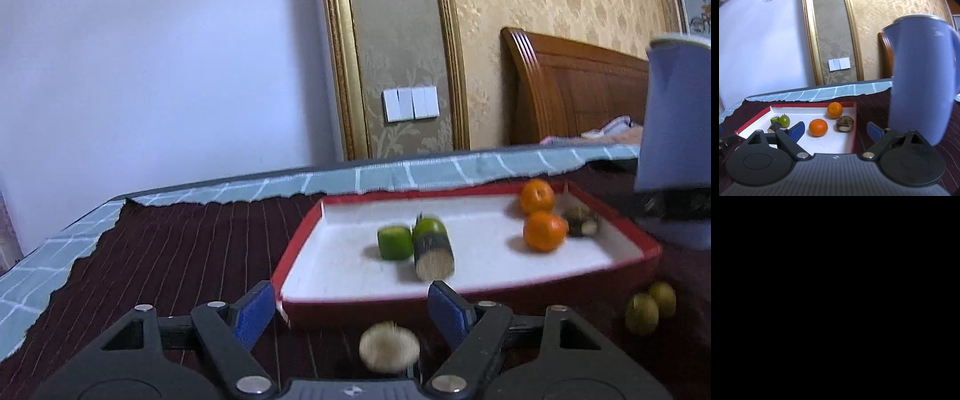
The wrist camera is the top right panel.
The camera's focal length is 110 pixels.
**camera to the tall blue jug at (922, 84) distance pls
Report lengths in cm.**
I'd say 12.8 centimeters.

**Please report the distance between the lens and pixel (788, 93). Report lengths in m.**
0.625 meters, roughly.

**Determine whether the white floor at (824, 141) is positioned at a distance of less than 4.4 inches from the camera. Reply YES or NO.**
NO.

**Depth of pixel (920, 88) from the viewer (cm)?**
I'd say 13.2 centimeters.

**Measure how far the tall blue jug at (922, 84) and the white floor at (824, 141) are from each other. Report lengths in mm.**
Somewhere around 211 millimeters.

